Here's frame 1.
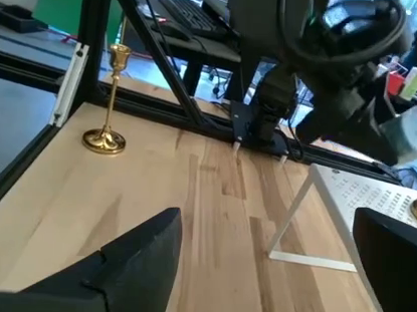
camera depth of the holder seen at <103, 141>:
550 millimetres
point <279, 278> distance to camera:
418 millimetres
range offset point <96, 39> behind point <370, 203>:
255 millimetres
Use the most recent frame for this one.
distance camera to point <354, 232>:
102 millimetres
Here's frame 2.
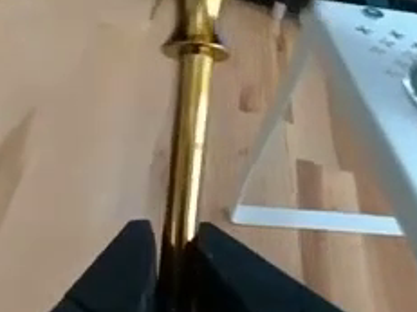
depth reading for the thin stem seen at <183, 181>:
102 millimetres
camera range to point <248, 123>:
461 millimetres
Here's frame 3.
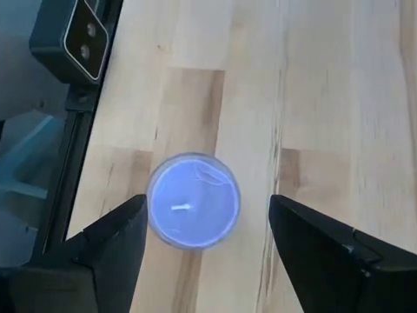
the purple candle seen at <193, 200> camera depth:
156 millimetres
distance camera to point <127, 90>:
216 millimetres
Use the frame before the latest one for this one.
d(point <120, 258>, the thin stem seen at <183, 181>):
22 millimetres
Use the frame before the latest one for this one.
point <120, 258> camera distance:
86 millimetres
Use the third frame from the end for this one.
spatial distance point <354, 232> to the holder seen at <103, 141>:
500 millimetres
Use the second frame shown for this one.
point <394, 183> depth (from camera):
213 millimetres
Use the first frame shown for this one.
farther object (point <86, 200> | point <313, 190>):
Point <313, 190>
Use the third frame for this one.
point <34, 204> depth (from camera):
964 millimetres
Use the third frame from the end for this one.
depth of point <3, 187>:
418 millimetres
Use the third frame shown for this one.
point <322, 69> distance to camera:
210 millimetres
